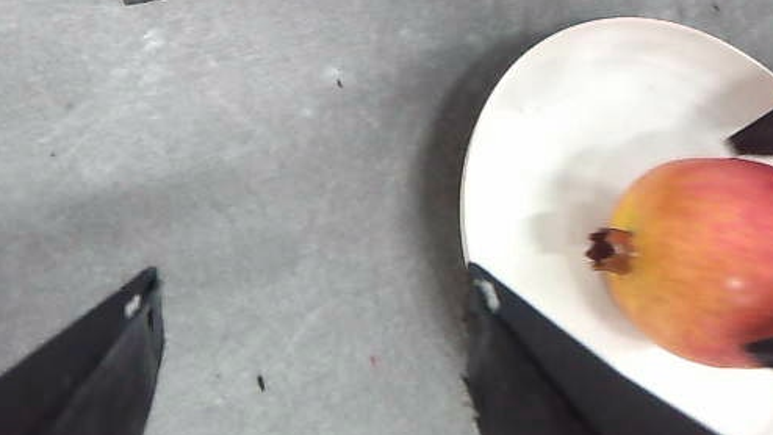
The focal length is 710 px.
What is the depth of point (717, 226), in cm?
24.2
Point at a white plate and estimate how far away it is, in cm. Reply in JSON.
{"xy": [618, 96], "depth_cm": 33.5}
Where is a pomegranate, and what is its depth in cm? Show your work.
Location: (692, 255)
Edge pixels: (690, 160), (690, 359)
Span in the image = 359 − 160 = 199 px
True span ≈ 7.1 cm
Distance from the camera = focal length × true span / span in the image = 710 × 7.1 / 199 = 25.3 cm
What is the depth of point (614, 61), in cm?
33.3
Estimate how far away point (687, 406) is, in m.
0.291
